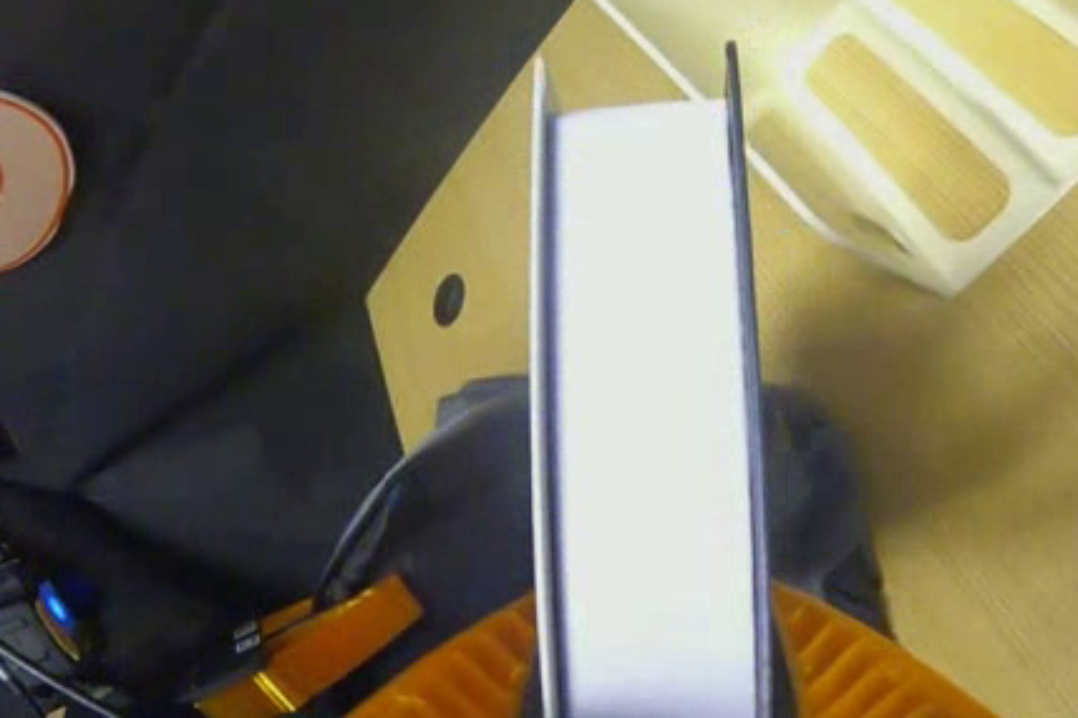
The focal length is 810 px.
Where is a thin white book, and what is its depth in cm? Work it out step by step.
Pixel: (651, 502)
Edge pixels: (535, 522), (766, 505)
Apparent size = √((766 − 535)² + (522 − 505)²) = 232 px
True size ≈ 3.1 cm
Distance = focal length × true size / apparent size = 810 × 3.1 / 232 = 10.8 cm
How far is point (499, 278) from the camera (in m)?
0.726
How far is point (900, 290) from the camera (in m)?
0.422
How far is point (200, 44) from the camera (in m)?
0.562
